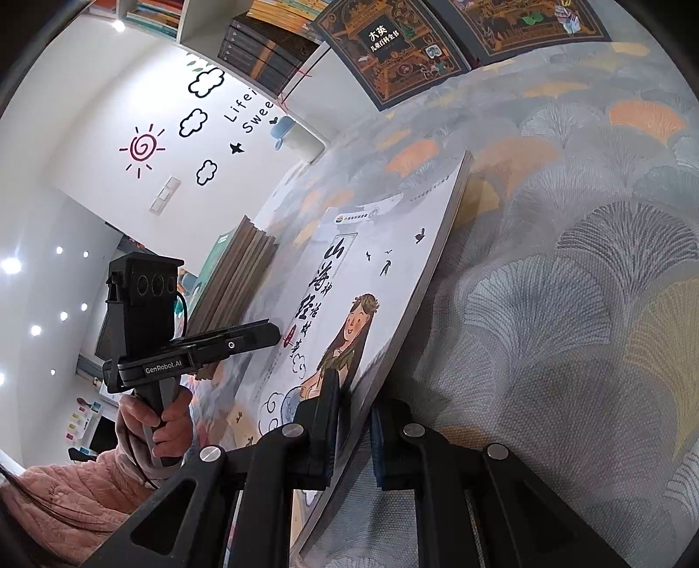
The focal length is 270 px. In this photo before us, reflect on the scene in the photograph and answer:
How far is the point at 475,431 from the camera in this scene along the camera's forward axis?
0.076 meters

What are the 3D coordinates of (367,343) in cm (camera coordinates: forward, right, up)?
(12.9, 0.7, -1.6)

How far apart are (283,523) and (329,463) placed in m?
0.027

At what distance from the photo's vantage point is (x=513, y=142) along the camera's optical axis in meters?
0.120

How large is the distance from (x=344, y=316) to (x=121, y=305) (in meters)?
0.185

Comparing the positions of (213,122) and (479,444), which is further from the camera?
(213,122)

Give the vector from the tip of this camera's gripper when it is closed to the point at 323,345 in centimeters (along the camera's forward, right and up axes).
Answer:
(3.1, -1.9, 1.5)

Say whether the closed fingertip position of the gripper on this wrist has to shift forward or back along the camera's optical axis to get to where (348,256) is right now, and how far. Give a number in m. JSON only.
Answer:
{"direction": "forward", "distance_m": 0.062}

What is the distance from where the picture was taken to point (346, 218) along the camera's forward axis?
0.232 m

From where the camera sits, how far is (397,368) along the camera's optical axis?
0.115 m

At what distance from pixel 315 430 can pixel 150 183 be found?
6.083 feet

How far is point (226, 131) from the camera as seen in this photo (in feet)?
4.552

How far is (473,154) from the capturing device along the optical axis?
0.145 m

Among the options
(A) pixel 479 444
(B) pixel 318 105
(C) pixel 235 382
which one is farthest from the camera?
(B) pixel 318 105

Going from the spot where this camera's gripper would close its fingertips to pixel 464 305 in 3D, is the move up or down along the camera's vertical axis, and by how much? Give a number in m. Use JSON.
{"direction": "up", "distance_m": 0.038}

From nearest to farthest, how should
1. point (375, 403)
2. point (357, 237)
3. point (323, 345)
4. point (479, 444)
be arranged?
point (479, 444), point (375, 403), point (323, 345), point (357, 237)

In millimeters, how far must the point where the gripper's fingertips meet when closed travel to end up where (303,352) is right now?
58

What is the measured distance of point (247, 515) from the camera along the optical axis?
44 mm

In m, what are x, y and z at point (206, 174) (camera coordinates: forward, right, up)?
(1.383, -0.938, 0.868)

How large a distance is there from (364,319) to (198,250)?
1.685 m

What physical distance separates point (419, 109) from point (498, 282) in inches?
11.69

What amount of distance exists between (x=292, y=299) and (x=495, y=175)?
0.609 feet

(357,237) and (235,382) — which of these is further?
(235,382)

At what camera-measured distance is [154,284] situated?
20.0 cm

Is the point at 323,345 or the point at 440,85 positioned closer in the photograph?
the point at 323,345

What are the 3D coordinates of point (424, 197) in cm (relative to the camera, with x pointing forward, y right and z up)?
(15.5, 4.5, 7.0)

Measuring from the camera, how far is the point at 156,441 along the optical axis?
0.191 metres
